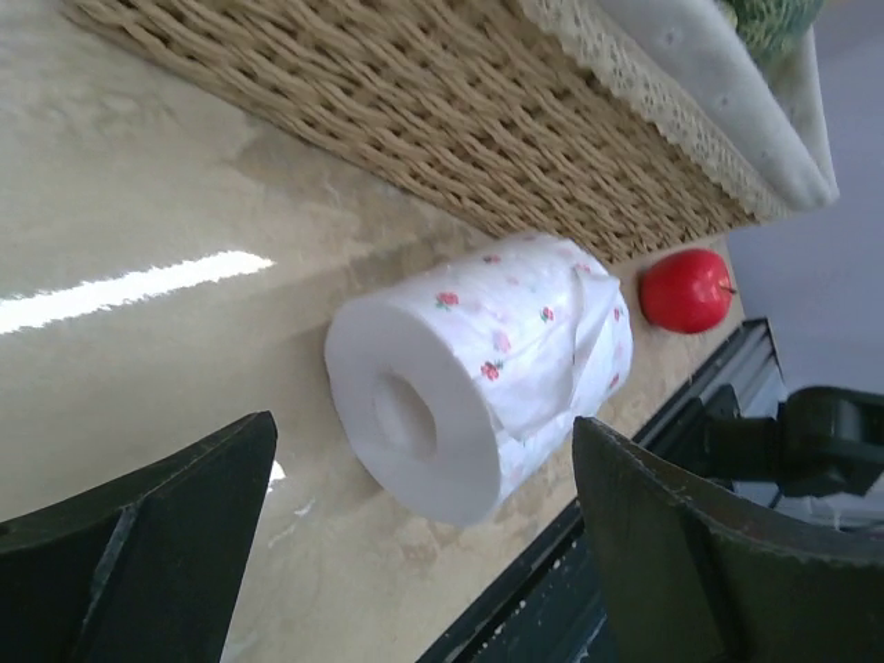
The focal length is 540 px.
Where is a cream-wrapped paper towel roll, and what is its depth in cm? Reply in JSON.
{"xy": [464, 366], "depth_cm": 19.9}
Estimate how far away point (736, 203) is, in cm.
31.4
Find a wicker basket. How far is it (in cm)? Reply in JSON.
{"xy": [449, 97], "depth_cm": 24.6}
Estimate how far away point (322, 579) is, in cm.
25.2
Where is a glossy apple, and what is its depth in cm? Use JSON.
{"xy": [685, 293], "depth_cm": 46.6}
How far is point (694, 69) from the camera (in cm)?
21.3
